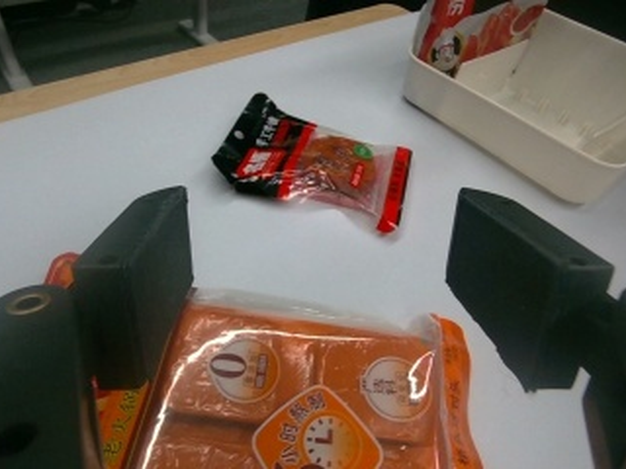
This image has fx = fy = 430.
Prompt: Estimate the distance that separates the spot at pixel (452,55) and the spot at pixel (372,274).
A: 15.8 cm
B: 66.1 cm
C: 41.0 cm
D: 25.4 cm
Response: D

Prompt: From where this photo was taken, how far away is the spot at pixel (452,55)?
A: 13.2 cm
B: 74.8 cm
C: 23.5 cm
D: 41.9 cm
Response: D

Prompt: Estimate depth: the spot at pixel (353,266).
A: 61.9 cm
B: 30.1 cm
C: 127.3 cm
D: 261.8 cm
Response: B

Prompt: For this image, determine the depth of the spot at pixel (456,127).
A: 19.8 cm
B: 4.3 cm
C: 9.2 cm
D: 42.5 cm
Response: D

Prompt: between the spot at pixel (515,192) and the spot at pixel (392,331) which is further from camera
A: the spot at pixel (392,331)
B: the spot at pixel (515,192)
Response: B

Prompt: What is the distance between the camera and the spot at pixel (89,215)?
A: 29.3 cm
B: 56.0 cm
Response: A

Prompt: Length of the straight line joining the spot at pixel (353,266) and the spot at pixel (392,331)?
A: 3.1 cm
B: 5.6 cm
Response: B

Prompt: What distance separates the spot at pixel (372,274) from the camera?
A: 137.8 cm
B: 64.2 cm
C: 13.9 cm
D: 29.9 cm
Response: D

